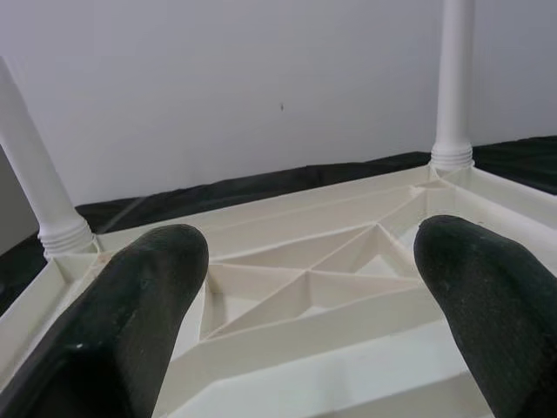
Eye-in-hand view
Checking: how far is the ribbed underside at pixel column 304, row 288 from my camera right now (cm)? Answer in a sentence.
Answer: I'd estimate 27.4 centimeters.
Find the distance between point column 26, row 293 and point column 513, row 205. (Unit: cm) Tell me briefly.
Answer: About 46.8 centimeters apart.
dist the ribbed underside at pixel column 304, row 288 to point column 302, row 241 (cm)? Answer in a sentence.
Answer: It's about 6.0 centimeters.
From point column 220, row 364, how far is point column 305, row 296 (cm)? Tell me briefly.
Answer: Estimated: 8.2 centimeters.
whether point column 513, row 205 is farther from the viewer than point column 305, row 296
Reply YES or NO.
Answer: YES.
What's the as-the-crow-flies distance from point column 53, row 195 to point column 296, row 217 (cm)? Tell me briefly.
Answer: ~25.6 centimeters
Of point column 302, row 241 and point column 296, row 217, which is a longer way from the camera? Tell me briefly.
Answer: Point column 296, row 217, I'd say.
